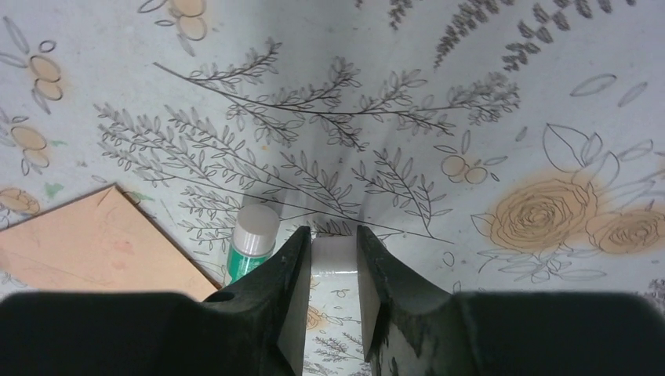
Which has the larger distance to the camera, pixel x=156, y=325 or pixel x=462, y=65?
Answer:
pixel x=462, y=65
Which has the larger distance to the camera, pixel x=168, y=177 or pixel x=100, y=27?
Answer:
pixel x=168, y=177
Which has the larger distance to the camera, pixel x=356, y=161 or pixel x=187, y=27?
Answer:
pixel x=356, y=161
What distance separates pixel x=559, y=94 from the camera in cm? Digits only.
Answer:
10.9
